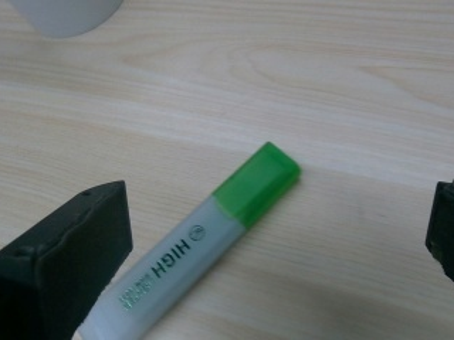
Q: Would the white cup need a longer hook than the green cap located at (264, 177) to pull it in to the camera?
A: yes
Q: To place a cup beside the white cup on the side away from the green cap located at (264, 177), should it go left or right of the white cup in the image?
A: left
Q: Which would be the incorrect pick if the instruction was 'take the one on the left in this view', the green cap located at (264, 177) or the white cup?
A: the green cap
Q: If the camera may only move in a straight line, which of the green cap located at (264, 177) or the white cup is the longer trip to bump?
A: the white cup
